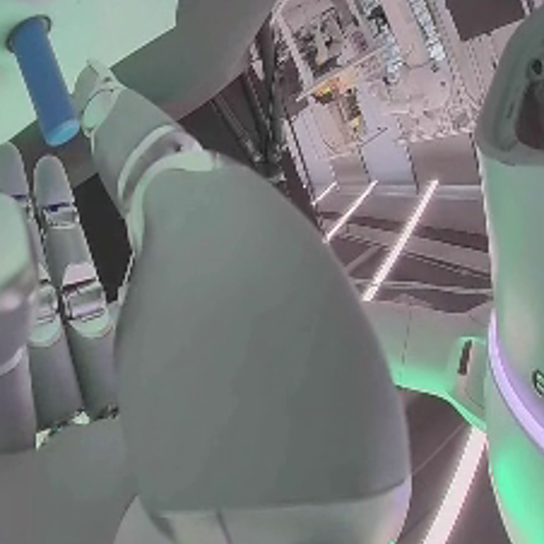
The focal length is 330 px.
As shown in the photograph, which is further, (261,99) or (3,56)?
(261,99)

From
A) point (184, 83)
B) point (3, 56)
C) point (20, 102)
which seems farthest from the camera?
point (184, 83)

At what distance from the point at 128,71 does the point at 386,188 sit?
4.633m

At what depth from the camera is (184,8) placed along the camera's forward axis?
0.193 metres

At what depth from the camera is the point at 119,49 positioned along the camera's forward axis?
17.8 centimetres

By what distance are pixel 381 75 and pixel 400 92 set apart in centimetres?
38.4

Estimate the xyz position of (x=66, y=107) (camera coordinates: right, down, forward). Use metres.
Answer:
(-0.076, -0.051, 0.099)

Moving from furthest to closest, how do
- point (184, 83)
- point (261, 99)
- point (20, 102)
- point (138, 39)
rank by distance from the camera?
point (261, 99)
point (184, 83)
point (138, 39)
point (20, 102)

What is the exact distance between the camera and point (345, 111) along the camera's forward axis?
10.818ft

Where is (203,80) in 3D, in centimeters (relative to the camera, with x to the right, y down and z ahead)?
(-9.2, -22.9, 44.6)

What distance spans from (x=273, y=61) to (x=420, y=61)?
7.999ft

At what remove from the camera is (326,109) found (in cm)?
327.5

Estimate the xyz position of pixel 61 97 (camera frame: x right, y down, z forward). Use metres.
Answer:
(-0.077, -0.054, 0.097)

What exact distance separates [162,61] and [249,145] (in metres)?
0.437

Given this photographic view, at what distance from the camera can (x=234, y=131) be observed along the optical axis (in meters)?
0.678

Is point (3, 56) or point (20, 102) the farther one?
point (20, 102)

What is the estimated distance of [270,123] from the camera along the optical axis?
2.239 ft

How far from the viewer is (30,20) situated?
0.086m

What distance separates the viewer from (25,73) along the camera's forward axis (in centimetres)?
8.9

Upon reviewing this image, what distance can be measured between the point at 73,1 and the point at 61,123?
0.169 feet

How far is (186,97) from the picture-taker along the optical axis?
0.475 meters

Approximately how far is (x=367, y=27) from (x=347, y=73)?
428 mm
